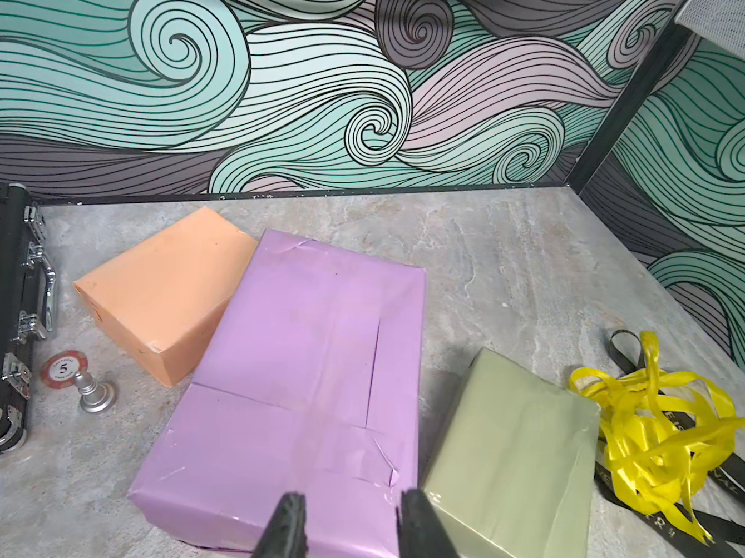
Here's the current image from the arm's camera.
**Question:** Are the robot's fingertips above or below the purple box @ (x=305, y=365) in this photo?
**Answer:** below

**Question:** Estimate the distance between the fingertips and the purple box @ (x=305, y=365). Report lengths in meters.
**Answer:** 0.188 m

